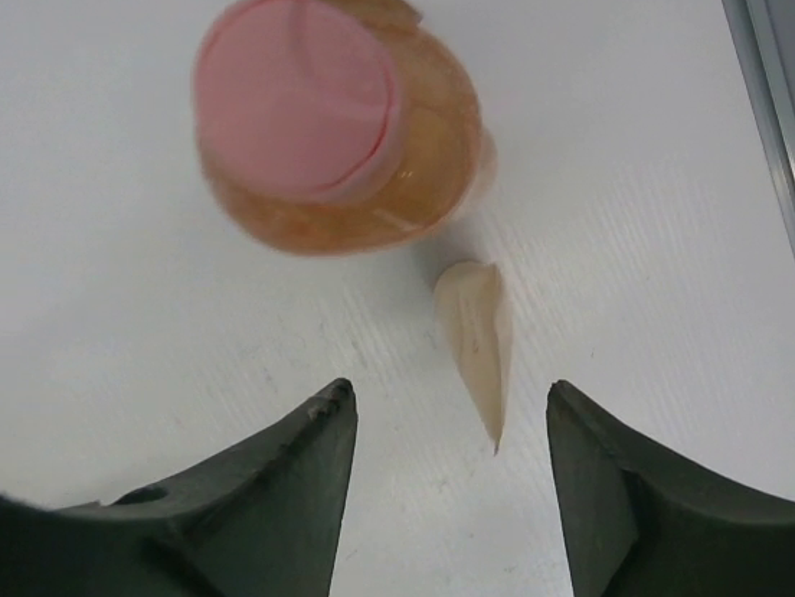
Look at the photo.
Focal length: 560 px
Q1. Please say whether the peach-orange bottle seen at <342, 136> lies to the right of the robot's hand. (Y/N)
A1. N

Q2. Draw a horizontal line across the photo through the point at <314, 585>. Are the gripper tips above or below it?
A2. above

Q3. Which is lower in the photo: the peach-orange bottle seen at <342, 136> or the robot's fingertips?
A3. the robot's fingertips

